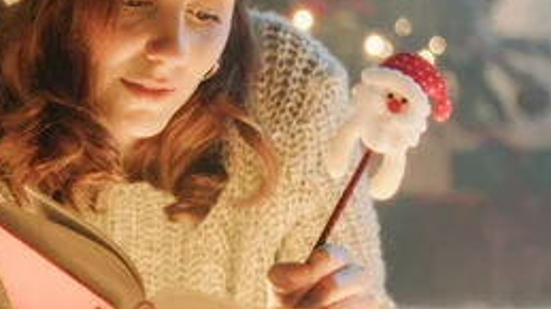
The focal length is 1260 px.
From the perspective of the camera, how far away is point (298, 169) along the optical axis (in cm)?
121

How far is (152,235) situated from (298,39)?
24cm

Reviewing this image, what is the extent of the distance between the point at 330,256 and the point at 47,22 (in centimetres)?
32

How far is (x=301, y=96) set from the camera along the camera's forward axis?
1.23m

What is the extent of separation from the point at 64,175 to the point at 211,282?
0.70 ft

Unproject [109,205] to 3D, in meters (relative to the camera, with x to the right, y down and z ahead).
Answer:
(-0.16, 0.05, 1.20)

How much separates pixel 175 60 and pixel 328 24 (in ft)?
4.15

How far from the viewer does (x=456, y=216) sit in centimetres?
233

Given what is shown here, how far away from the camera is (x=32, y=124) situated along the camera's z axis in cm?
111

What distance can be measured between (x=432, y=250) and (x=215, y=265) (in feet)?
3.70

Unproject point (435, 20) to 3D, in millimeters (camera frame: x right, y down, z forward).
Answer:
(302, -256, 2444)

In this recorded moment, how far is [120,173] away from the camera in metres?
1.13

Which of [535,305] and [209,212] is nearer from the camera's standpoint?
[209,212]

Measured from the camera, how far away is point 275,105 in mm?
1220

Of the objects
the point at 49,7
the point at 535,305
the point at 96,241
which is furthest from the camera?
the point at 535,305

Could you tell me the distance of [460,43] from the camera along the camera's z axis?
250 cm

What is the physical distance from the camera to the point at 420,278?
2316 mm

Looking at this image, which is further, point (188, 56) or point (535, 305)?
point (535, 305)

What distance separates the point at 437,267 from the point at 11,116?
1.34 metres

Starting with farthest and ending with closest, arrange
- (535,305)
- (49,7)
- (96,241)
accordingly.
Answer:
(535,305) > (49,7) > (96,241)

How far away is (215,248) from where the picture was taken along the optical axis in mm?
1243

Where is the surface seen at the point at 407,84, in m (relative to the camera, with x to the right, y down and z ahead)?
(0.09, -0.05, 0.92)

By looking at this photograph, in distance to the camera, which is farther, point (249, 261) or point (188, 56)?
point (249, 261)
